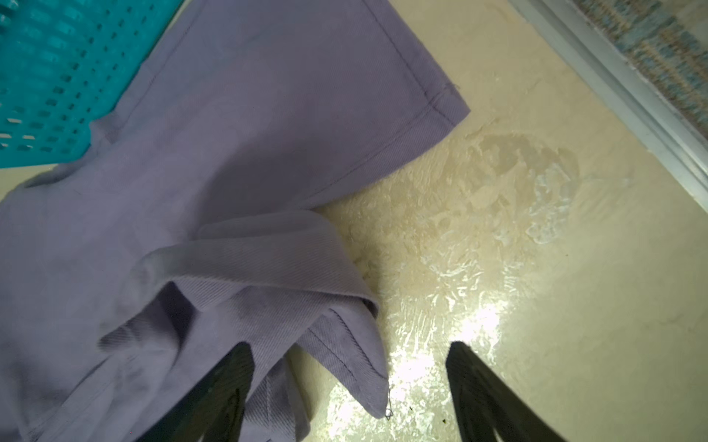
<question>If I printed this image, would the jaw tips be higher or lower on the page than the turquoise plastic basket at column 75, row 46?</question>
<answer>lower</answer>
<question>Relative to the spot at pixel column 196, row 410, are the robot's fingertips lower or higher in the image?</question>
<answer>higher</answer>
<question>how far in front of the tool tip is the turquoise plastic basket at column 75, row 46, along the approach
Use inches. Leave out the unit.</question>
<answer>5.4</answer>
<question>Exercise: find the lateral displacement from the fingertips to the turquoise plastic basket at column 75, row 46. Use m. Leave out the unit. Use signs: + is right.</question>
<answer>-0.191</answer>
